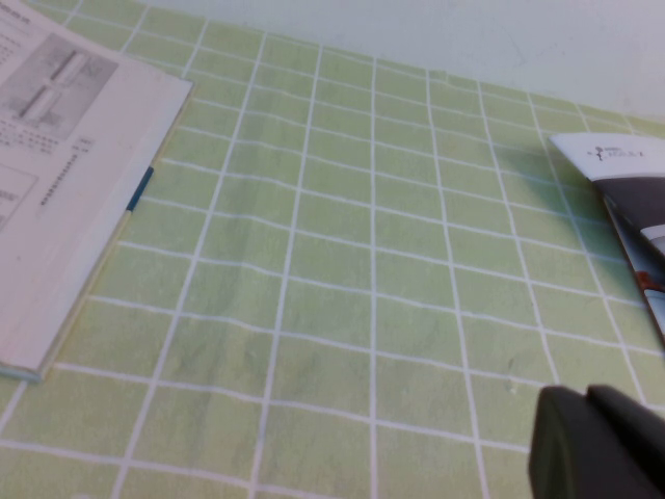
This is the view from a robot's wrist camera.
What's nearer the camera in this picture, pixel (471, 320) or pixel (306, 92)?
pixel (471, 320)

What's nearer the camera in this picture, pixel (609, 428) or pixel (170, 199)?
pixel (609, 428)

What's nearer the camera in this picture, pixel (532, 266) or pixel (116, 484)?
pixel (116, 484)

